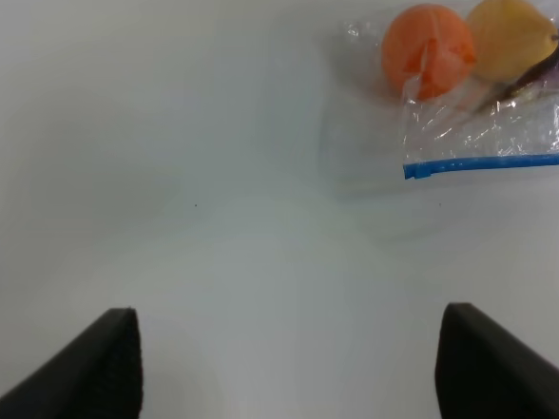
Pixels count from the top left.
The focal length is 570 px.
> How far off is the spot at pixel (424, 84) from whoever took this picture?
Roughly 48.0 centimetres.
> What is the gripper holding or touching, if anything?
The gripper isn't holding anything; its jaws are open and empty.
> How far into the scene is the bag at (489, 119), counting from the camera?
Roughly 49.8 centimetres.
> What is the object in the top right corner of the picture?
A clear plastic bag with things inside
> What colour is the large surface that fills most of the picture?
Pale grey or off-white
